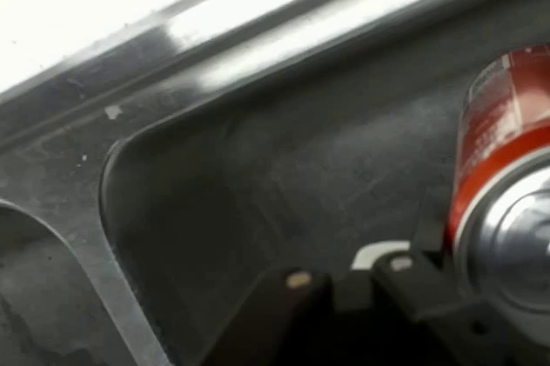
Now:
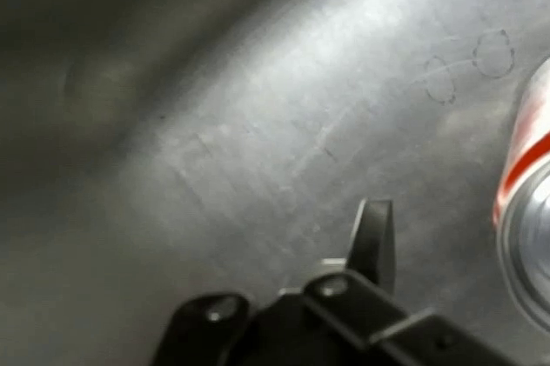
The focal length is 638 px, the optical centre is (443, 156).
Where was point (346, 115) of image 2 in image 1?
[388, 175]
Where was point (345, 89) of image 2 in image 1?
[390, 160]
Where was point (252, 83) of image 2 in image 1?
[336, 144]
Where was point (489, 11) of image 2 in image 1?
hidden
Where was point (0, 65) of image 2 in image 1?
[207, 123]
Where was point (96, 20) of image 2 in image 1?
[257, 99]
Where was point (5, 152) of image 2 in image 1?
[197, 168]
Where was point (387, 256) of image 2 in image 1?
on the gripper
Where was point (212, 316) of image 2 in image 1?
on the gripper
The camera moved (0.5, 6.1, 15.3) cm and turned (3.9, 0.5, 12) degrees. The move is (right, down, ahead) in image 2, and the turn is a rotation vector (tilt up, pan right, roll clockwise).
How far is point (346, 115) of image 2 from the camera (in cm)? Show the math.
Same point in image 1: (388, 175)
Lens distortion: small
Corrected for the turn = (388, 175) rotated by (-3.9, -0.5, -12) degrees = (392, 230)
Disparity in y = 230 − 115 = 115 px
Pixels from centre = 230 − 156 = 74 px
Depth = (focal length × move down − pixels from centre × move ahead) ÷ disparity = (638 × 6.1 − 74 × 15.3) ÷ 115 = (3891.8 − 1132.2) ÷ 115 = 2759.6 ÷ 115 = 24.0 cm
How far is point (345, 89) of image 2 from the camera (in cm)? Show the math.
Same point in image 1: (390, 160)
Lens distortion: small
Corrected for the turn = (390, 160) rotated by (-3.9, -0.5, -12) degrees = (391, 215)
Disparity in y = 215 − 89 = 126 px
Pixels from centre = 215 − 156 = 59 px
Depth = (focal length × move down − pixels from centre × move ahead) ÷ disparity = (638 × 6.1 − 59 × 15.3) ÷ 126 = (3891.8 − 902.7) ÷ 126 = 2989.1 ÷ 126 = 23.7 cm
